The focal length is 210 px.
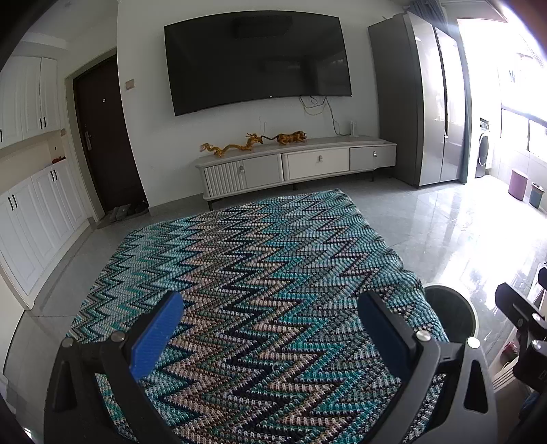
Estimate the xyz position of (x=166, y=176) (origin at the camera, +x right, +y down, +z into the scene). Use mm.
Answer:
(-912, -466, 1640)

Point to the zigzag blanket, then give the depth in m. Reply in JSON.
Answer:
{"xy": [260, 290], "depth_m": 0.285}

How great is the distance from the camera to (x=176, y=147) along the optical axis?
1.531 meters

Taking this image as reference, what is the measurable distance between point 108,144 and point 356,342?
2.706 meters

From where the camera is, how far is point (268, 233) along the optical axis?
404mm

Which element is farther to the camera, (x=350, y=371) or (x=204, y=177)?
(x=204, y=177)

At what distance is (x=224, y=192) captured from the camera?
155.0cm

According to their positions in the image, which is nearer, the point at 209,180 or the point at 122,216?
the point at 209,180

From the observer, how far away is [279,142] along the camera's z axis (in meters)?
1.640

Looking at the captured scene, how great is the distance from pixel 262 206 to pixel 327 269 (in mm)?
254

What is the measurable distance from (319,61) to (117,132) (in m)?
2.175

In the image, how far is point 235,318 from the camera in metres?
0.249

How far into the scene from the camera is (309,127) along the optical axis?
1720 mm

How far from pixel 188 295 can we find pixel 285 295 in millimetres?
146

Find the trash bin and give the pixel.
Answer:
(455, 314)

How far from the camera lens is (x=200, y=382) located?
0.570ft

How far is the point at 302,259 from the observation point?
0.330 metres

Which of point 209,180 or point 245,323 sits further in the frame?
point 209,180

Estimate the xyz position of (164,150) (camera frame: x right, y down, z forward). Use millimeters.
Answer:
(-898, -670, 1518)
